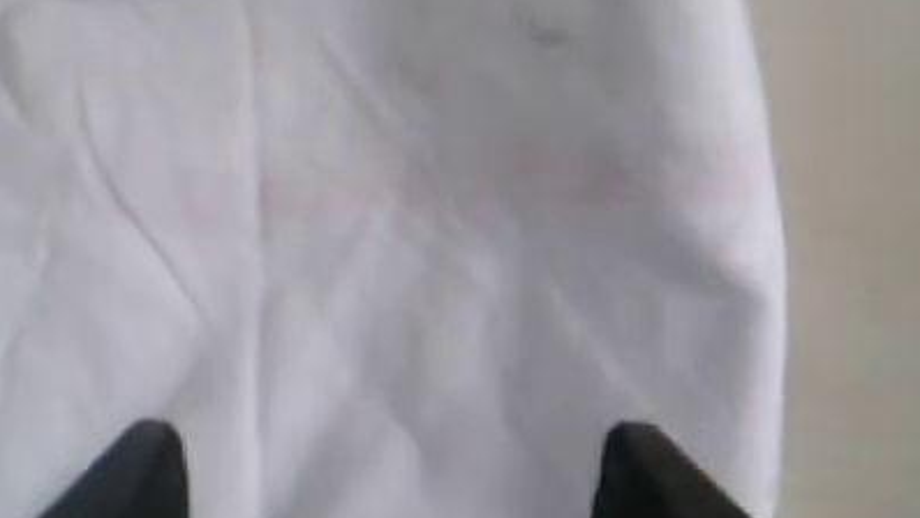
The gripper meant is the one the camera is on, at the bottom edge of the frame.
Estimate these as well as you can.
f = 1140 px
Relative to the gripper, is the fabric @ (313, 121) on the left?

Yes.

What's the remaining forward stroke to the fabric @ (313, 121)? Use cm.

Around 14.1 centimetres.

